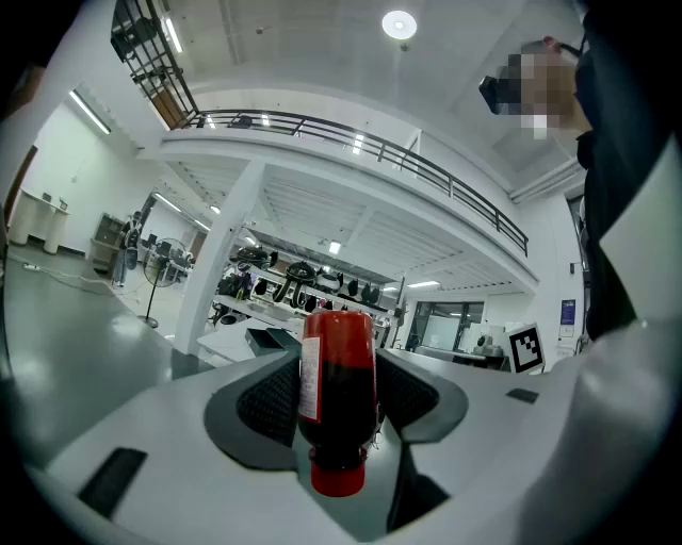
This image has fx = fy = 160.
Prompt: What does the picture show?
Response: A gripper holds an upside-down dark bottle with a red cap in a large white room with an upper-level balcony, while a person stands at the right.

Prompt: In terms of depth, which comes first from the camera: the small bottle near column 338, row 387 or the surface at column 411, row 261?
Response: the small bottle near column 338, row 387

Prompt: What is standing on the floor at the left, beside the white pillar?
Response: A pedestal fan.

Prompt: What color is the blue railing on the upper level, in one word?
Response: Black.

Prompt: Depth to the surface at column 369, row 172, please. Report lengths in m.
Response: approx. 1.7 meters

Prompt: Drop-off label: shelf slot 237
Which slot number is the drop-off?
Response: The drop-off is shelf slot 237.

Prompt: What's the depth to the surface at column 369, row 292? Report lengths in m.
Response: approx. 2.3 meters

